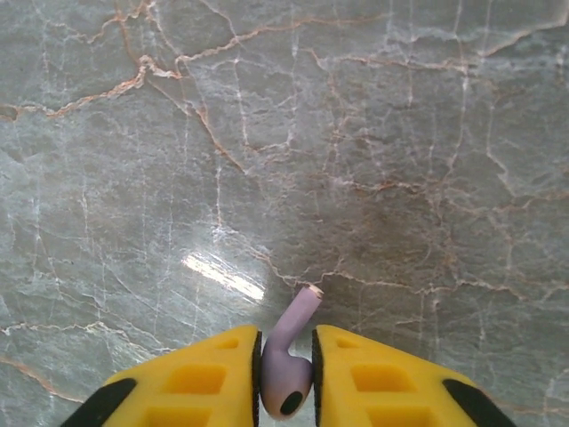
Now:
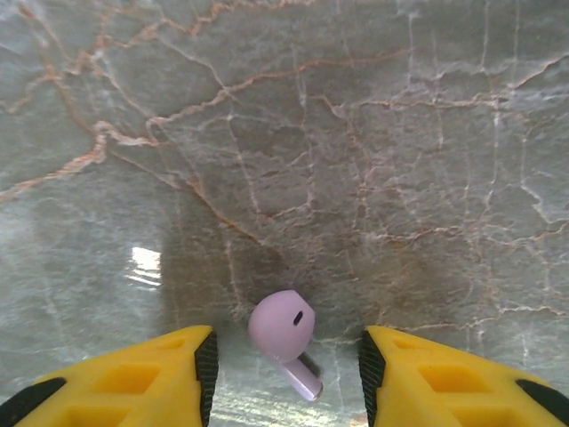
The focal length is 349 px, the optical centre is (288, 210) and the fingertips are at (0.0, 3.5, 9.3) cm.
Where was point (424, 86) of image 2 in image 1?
[399, 48]
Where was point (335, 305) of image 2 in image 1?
[299, 243]
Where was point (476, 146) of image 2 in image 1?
[444, 108]
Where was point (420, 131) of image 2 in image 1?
[391, 88]
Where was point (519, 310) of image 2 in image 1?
[478, 285]
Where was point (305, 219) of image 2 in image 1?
[283, 156]
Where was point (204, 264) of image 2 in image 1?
[198, 184]
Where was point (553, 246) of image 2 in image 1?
[517, 222]
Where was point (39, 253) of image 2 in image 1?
[84, 156]
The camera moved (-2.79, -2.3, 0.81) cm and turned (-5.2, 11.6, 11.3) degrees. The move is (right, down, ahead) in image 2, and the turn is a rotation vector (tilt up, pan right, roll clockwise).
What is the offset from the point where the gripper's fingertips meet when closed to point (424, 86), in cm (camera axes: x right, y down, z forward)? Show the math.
In image 1: (399, 48)
Lens distortion: small
Without the rotation = (399, 48) rotated by (5.2, -11.6, -11.3) degrees = (292, 2)
Disparity in x = 292 - 424 = -132 px
Pixels from centre = 292 - 288 = 4 px
Depth = (focal length * move right - pixels from centre * move ahead) / disparity = (349 * (-2.79) - 4 * 0.81) / (-132) = (-973.71 - 3.24) / (-132) = -976.95 / (-132) = 7.4 cm
Right of the camera = (x - centre x) * depth / focal length = (424 - 288) * 7.4 / 349 = 2.9 cm
Down from the camera = (y - centre y) * depth / focal length = (86 - 210) * 7.4 / 349 = -2.6 cm
From the fingertips = (right, down, depth) - fingertips = (2.9, -2.6, 7.4) - (0.0, 3.5, 9.3) = (2.9, -6.1, -1.9) cm
Between the fingers? no
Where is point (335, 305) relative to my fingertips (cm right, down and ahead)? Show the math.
In image 1: (299, 243)
Lens distortion: small
Without the rotation = (299, 243) rotated by (5.2, -11.6, -11.3) degrees = (231, 216)
Disparity in x = 231 - 335 = -104 px
Pixels from centre = 231 - 288 = -57 px
Depth = (focal length * move right - pixels from centre * move ahead) / disparity = (349 * (-2.79) - (-57) * 0.81) / (-104) = (-973.71 - (-46.17)) / (-104) = -927.54 / (-104) = 8.9 cm
Right of the camera = (x - centre x) * depth / focal length = (335 - 288) * 8.9 / 349 = 1.2 cm
Down from the camera = (y - centre y) * depth / focal length = (305 - 210) * 8.9 / 349 = 2.4 cm
From the fingertips = (right, down, depth) - fingertips = (1.2, 2.4, 8.9) - (0.0, 3.5, 9.3) = (1.2, -1.1, -0.4) cm
Between the fingers? maybe
